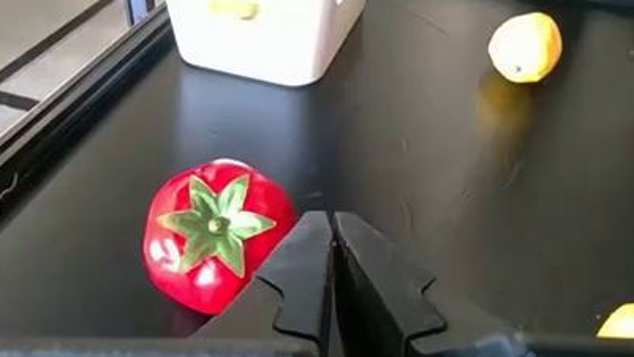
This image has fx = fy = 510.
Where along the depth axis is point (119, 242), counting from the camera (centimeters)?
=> 27.9 cm
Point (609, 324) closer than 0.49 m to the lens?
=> yes
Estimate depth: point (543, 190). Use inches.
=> 12.8 in
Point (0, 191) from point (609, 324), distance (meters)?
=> 0.322 m
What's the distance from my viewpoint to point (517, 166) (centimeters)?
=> 34.0 cm
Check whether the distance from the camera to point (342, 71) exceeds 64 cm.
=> no
